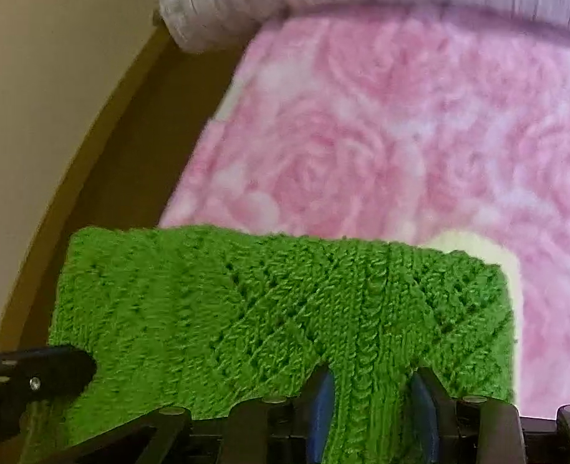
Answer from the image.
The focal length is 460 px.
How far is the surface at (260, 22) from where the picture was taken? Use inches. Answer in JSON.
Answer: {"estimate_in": 16.8}
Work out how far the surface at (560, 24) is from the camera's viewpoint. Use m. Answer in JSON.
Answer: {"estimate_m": 0.298}
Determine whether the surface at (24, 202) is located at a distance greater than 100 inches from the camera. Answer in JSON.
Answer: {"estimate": false}
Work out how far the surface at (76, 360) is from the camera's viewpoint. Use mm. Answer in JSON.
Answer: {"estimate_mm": 187}
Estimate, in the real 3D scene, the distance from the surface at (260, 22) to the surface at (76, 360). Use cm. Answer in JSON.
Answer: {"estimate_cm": 36.1}
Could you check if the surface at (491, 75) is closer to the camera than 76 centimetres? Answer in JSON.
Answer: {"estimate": true}
